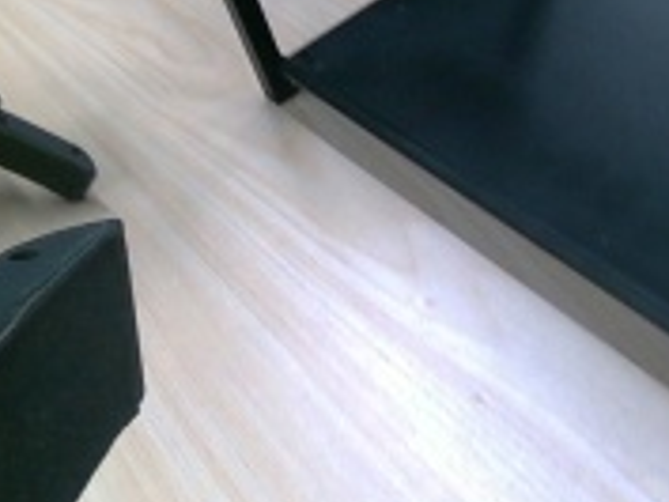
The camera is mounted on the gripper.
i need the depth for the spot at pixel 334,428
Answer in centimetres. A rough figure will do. roughly 23 centimetres
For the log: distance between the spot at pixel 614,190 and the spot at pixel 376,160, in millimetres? roughly 89 millimetres
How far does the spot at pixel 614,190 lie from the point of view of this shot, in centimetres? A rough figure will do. roughly 25 centimetres
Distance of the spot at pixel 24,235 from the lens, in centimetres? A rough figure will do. roughly 32 centimetres
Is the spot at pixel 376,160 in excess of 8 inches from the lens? yes
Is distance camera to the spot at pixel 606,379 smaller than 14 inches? yes
